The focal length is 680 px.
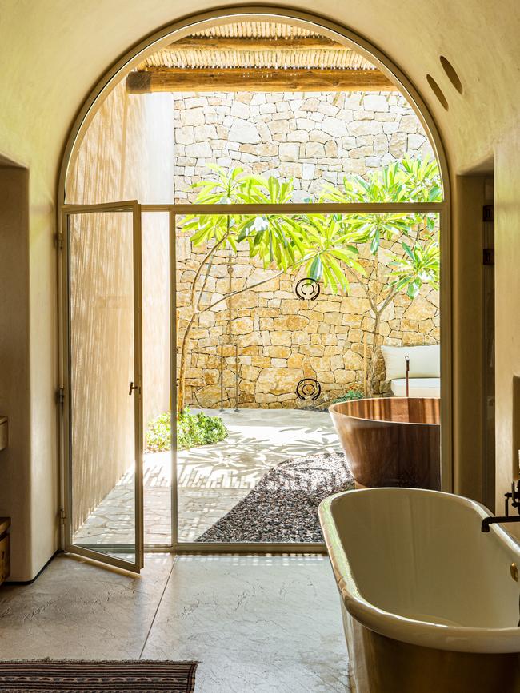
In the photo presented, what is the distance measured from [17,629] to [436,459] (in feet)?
7.89

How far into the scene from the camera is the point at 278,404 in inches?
160

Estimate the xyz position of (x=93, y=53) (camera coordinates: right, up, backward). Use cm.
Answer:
(-90, 158, -367)

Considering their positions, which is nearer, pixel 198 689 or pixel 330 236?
pixel 198 689

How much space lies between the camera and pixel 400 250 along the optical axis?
4051 mm

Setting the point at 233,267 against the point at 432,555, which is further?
the point at 233,267

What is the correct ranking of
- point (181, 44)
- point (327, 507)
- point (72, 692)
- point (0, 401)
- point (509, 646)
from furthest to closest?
1. point (181, 44)
2. point (0, 401)
3. point (327, 507)
4. point (72, 692)
5. point (509, 646)

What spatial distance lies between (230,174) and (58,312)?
1.32 metres

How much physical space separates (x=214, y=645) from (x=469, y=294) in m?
2.32

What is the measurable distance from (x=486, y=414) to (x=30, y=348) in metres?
2.52

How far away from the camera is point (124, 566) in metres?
3.71

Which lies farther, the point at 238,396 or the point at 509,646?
the point at 238,396

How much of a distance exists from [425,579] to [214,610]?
38.7 inches

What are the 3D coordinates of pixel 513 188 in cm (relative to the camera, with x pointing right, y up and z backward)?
(103, 65, -279)

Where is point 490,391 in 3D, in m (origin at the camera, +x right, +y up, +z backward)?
(1.30, -0.25, -3.86)

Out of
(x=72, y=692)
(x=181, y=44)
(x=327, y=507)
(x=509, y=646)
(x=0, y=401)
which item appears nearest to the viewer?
(x=509, y=646)

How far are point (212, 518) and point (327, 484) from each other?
2.37ft

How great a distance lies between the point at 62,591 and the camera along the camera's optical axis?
3.42 metres

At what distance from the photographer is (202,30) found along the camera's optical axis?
161 inches

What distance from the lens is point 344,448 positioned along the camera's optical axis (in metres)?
4.03

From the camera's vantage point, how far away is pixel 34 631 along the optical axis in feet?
9.74

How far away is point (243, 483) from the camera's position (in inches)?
161

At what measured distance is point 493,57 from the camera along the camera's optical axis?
2.68 m
